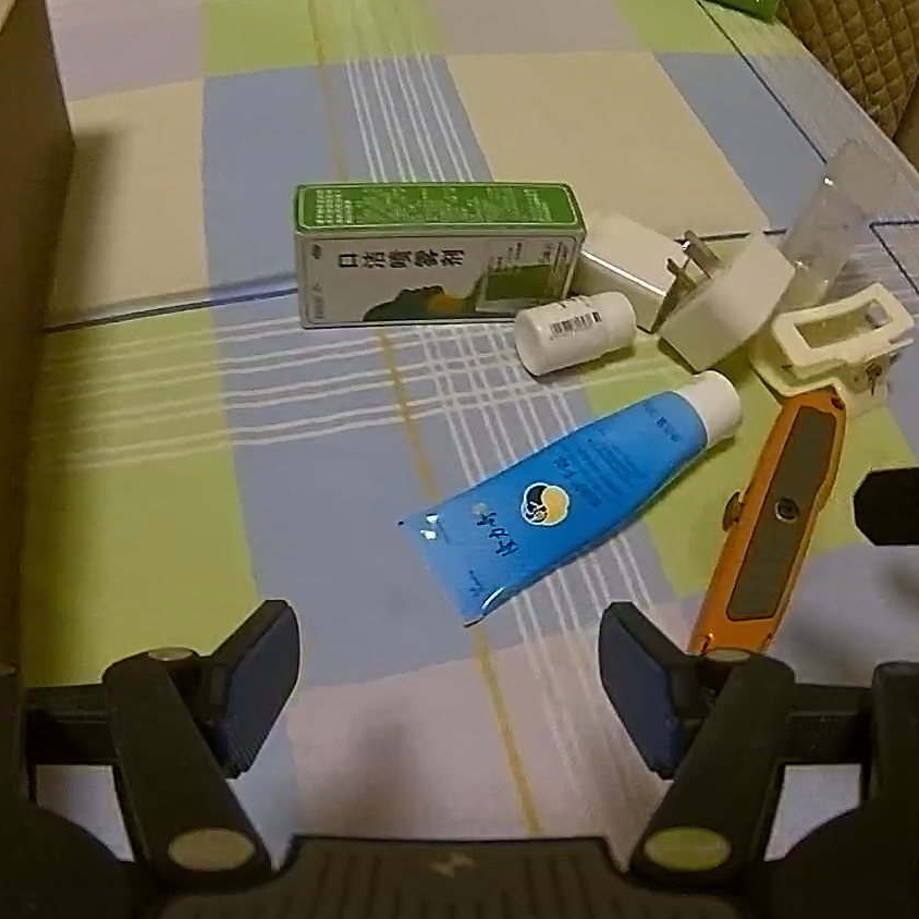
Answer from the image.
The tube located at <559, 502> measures 4.1 centimeters across.
